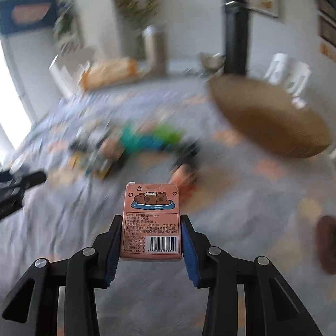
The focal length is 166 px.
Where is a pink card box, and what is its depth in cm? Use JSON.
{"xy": [151, 223], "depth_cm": 10.5}
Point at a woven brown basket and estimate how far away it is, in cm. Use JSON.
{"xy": [268, 118], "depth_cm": 27.3}
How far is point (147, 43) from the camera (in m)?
0.42
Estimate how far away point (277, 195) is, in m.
0.17
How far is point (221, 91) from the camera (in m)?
0.26
